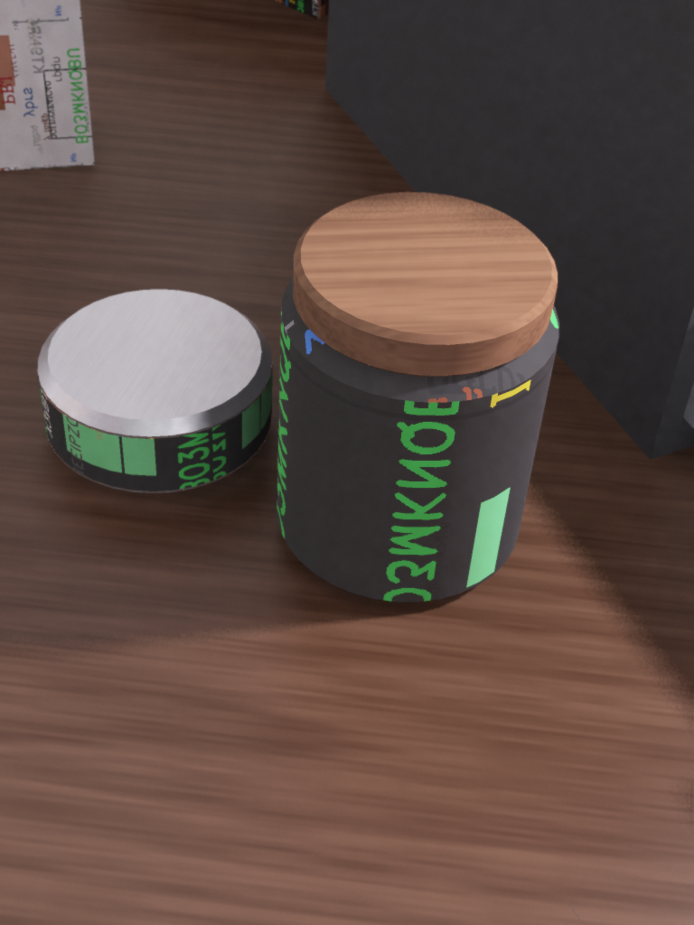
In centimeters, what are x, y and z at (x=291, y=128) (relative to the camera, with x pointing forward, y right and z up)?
(66.7, -2.9, 17.3)

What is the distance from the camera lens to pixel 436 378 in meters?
0.367

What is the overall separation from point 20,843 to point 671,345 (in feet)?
0.900

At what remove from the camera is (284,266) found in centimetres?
57.4

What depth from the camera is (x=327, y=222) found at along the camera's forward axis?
0.396m

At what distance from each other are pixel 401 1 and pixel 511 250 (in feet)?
0.826

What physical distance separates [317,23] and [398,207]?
40.0 cm

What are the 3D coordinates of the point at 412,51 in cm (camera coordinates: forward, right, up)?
(59.4, 3.0, 18.9)

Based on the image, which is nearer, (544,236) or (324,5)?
(544,236)

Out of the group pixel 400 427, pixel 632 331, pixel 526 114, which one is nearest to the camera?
pixel 400 427

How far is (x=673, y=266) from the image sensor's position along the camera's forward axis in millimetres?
449

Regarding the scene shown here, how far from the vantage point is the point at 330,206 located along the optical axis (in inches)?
24.14

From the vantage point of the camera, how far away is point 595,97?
18.42 inches

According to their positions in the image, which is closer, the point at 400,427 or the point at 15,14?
the point at 400,427

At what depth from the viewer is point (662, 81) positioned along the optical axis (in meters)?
0.430

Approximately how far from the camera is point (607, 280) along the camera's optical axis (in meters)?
0.489

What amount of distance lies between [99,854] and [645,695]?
0.175m
